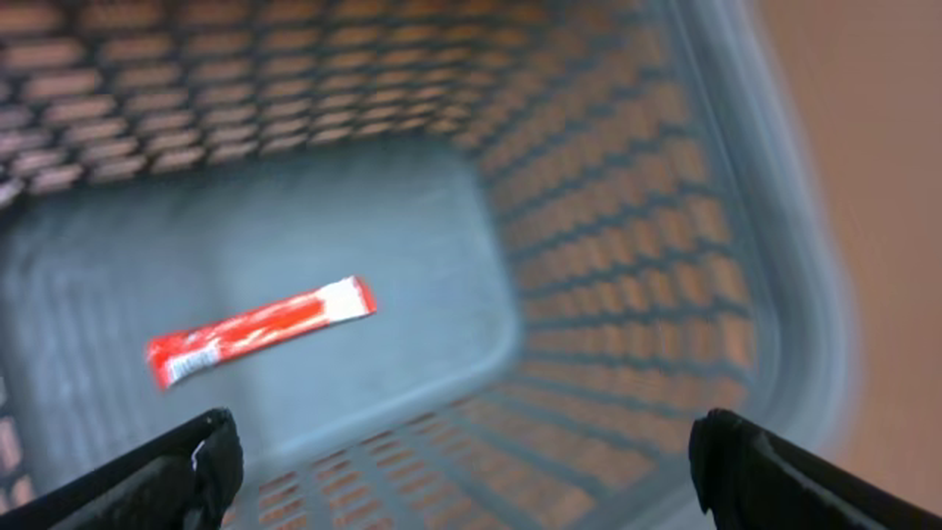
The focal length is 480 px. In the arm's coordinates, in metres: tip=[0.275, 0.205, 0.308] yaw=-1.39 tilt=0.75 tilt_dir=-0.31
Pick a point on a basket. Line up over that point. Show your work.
Basket: pixel (515, 156)
Where the gripper would land: (315, 376)
Offset right in the image ≈ 0.139 m
Offset up in the image ≈ 0.178 m
Image right, in the arm's axes = (cos(yaw), sin(yaw)) = (cos(-1.39), sin(-1.39)) = (0.180, -0.984)
Image up, in the arm's axes = (-sin(yaw), cos(yaw)) = (0.984, 0.180)
Move = offset right * image right + offset up * image up = 0.139 * (0.180, -0.984) + 0.178 * (0.984, 0.180) = (0.200, -0.105) m
Goal = tip + move = (0.275, 0.205) + (0.200, -0.105) = (0.475, 0.100) m
Length of the move = sqrt(0.200^2 + (-0.105)^2) = 0.226 m
Lined up before moving (within 0.02 m)? 0.226 >= 0.02, so no
